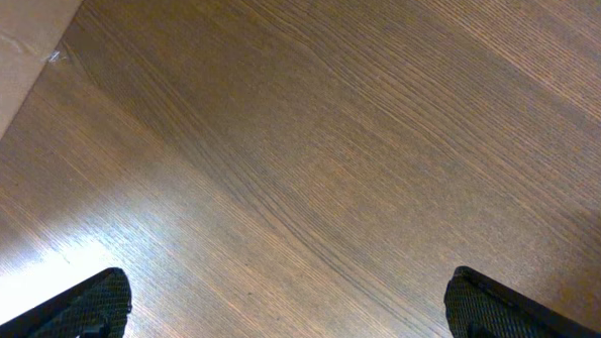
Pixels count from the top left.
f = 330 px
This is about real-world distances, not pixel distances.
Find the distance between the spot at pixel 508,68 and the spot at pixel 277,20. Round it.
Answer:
24 centimeters
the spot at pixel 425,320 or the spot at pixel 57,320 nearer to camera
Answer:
the spot at pixel 57,320
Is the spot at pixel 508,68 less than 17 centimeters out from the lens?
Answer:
no
